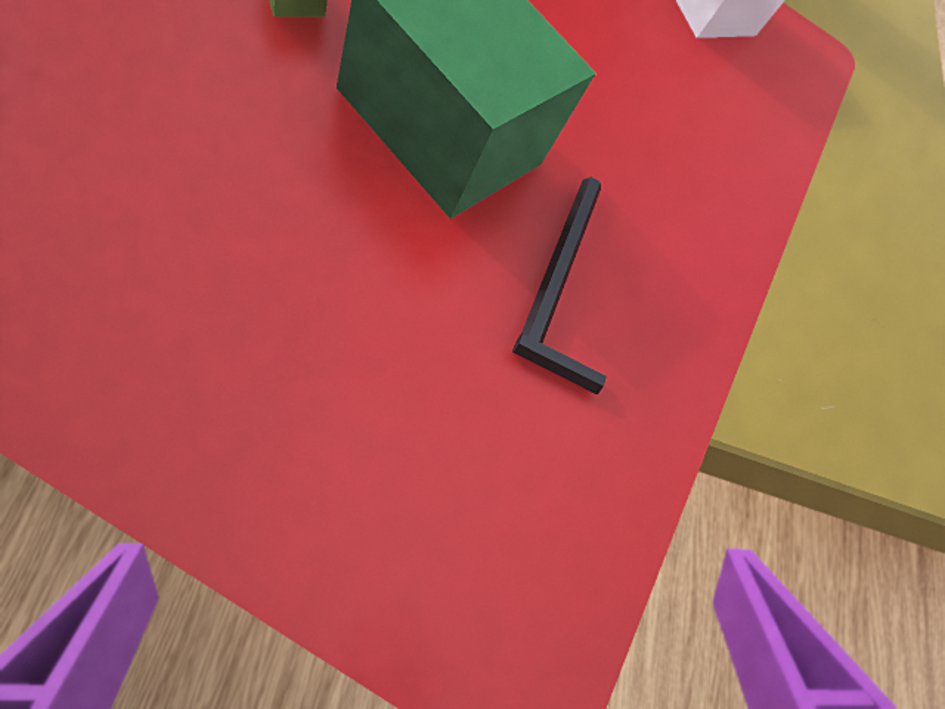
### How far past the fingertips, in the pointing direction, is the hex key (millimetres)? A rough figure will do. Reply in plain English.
About 165mm.

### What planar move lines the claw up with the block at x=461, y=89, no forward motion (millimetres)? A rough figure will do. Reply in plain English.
2mm to the right and 37mm up in the gripper's own frame.

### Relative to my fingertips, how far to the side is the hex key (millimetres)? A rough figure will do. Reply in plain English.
About 36mm to the right.

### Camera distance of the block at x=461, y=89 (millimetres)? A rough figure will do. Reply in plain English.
I'd say 231mm.

